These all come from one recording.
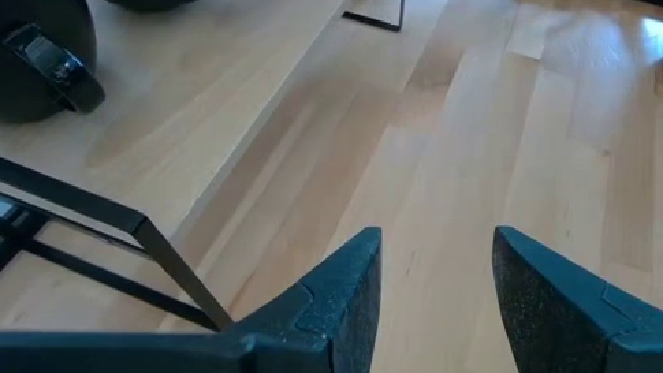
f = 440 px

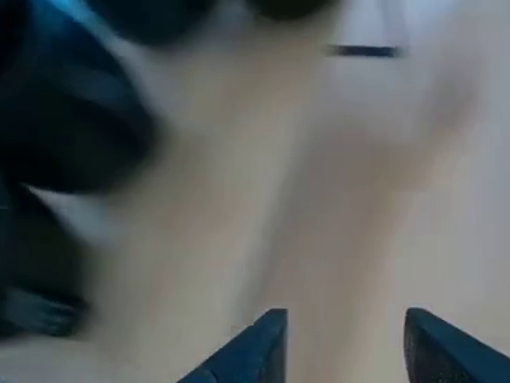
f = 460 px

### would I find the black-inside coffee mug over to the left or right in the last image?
Left.

